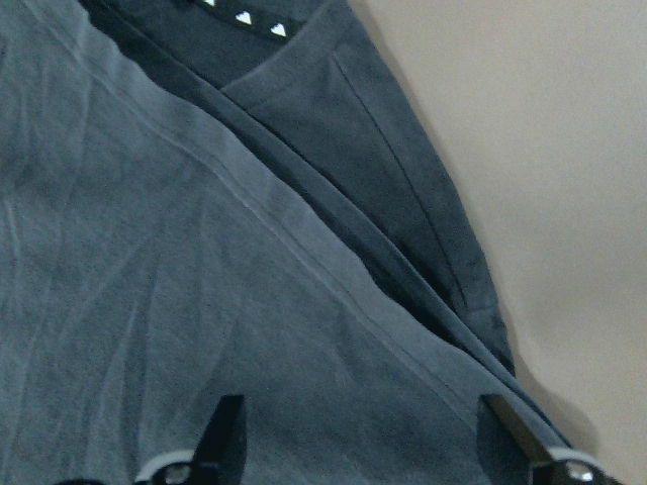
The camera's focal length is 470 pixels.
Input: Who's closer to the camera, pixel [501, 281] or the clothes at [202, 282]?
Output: Pixel [501, 281].
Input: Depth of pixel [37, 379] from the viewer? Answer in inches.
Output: 8.2 in.
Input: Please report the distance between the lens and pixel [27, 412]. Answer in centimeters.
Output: 20.7 cm.
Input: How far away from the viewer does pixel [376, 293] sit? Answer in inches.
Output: 7.2 in.
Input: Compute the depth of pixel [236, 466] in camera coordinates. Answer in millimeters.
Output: 123 mm.
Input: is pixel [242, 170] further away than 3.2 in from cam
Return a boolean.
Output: True
